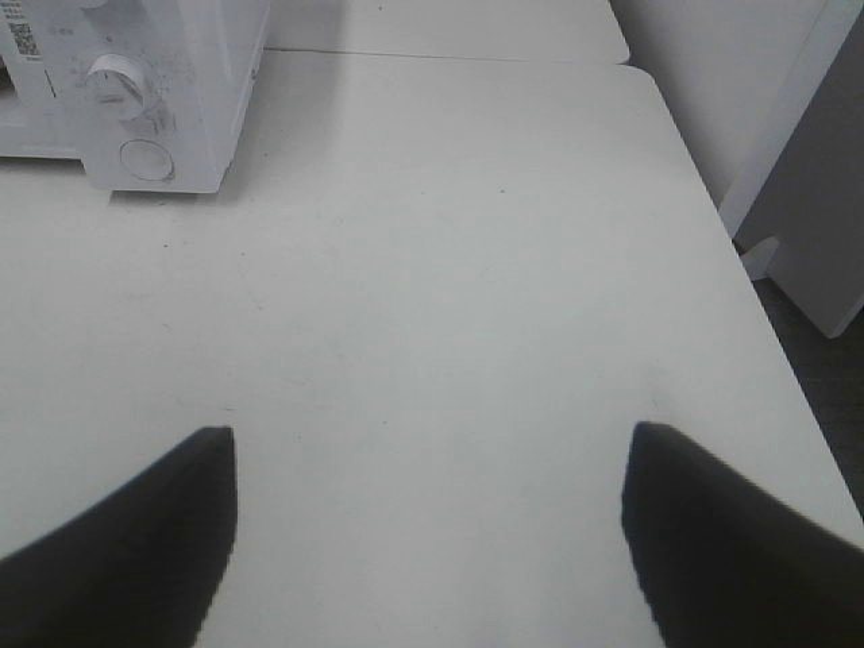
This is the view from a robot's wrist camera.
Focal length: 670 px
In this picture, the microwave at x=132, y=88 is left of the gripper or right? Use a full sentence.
To grasp the microwave at x=132, y=88, the jaws have to slide left.

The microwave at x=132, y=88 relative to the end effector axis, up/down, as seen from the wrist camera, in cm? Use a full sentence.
In the tool frame, the up-or-down offset from the tool line to the microwave at x=132, y=88 is 4.2 cm up.

